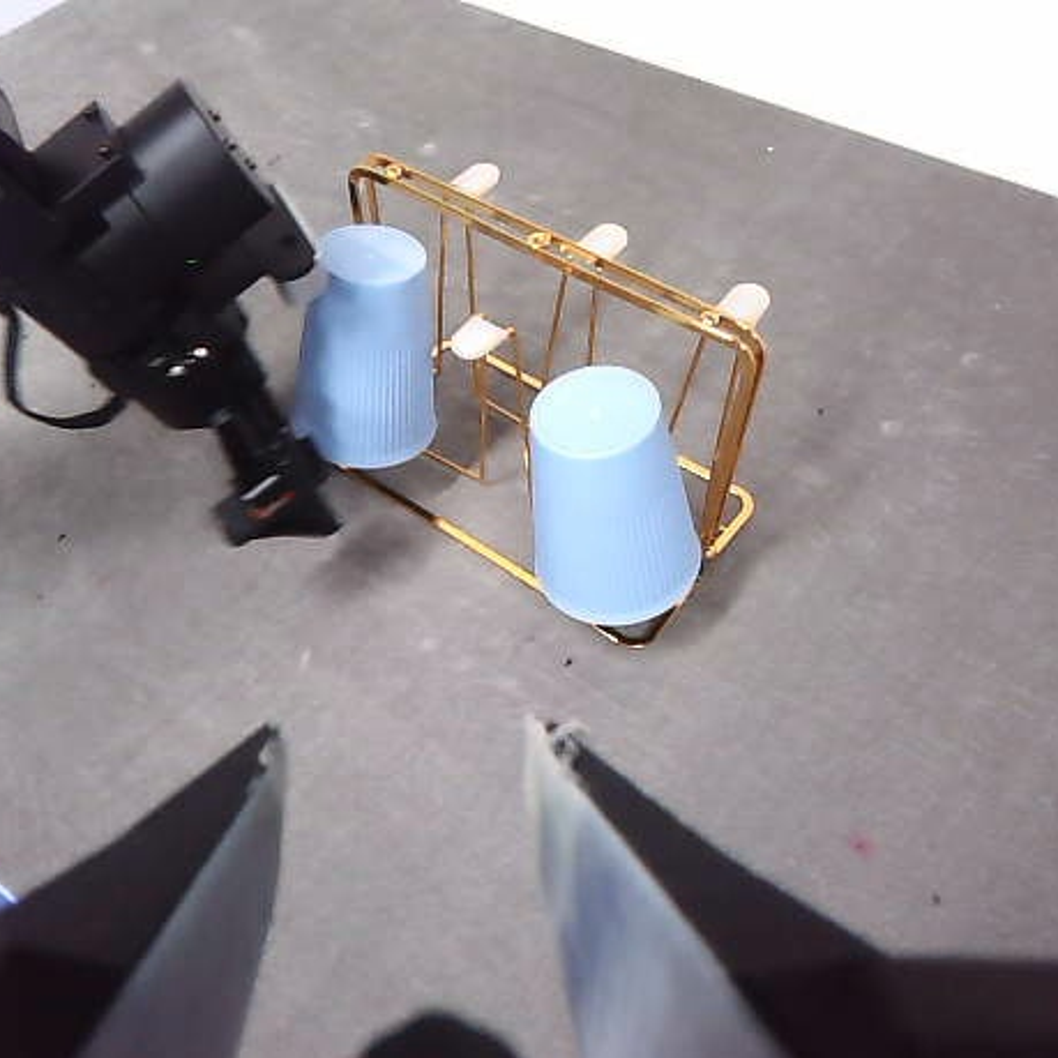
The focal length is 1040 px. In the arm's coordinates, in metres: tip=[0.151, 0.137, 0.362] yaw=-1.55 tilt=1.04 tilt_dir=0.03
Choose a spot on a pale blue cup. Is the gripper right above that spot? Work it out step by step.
Pale blue cup: at (618, 554)
Going straight down, the gripper lands: below the image
Offset right in the image ~ 0.085 m
Offset up in the image ~ 0.225 m
Image right, in the arm's axes = (cos(yaw), sin(yaw)) = (cos(-1.55), sin(-1.55)) = (0.021, -1.000)
Image up, in the arm's axes = (-sin(yaw), cos(yaw)) = (1.000, 0.021)
Move = offset right * image right + offset up * image up = 0.085 * (0.021, -1.000) + 0.225 * (1.000, 0.021) = (0.227, -0.080) m
Goal = tip + move = (0.151, 0.137) + (0.227, -0.080) = (0.378, 0.057) m
Length of the move = sqrt(0.227**2 + (-0.080)**2) = 0.241 m
Lined up (within 0.02 m)? 0.241 >= 0.02, so no
